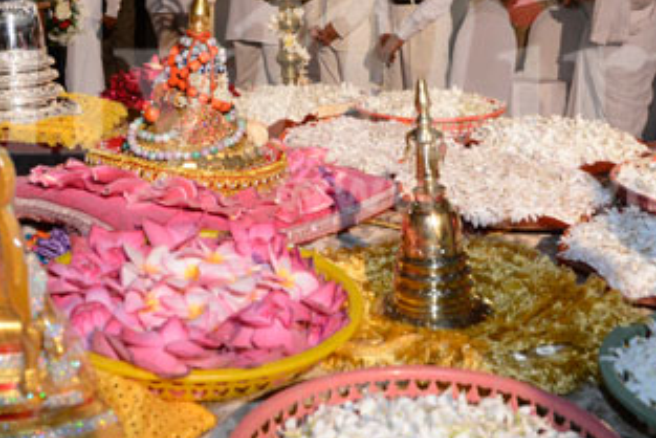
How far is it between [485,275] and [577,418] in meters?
0.67

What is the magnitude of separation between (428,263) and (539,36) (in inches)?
211

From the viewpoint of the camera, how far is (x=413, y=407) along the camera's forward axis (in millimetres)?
1196

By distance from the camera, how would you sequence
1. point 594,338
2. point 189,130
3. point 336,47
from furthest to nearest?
point 336,47
point 189,130
point 594,338

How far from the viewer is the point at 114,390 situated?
3.98 feet

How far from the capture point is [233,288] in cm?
136

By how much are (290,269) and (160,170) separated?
741 mm

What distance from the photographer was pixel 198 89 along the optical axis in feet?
7.08

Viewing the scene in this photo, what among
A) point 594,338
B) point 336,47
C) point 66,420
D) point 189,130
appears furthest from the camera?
point 336,47

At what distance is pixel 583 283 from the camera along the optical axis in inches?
70.0

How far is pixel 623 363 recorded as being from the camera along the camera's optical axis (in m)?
1.31

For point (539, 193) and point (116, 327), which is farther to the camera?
point (539, 193)

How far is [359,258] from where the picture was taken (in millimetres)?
1865

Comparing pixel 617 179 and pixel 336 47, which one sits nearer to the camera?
pixel 617 179

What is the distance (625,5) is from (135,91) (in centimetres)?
355

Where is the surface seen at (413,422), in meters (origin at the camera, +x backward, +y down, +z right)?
(-1.16, 0.26, 0.11)

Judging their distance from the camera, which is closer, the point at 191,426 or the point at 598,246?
the point at 191,426

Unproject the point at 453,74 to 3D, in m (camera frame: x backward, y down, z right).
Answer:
(-6.06, -1.00, 0.87)

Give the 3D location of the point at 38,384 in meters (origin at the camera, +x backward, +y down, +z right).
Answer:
(-1.10, 0.20, -0.35)

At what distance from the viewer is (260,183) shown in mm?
2070

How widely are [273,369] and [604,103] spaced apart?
4.85 m

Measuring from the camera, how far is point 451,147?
263 centimetres

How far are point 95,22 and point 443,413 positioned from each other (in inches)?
238
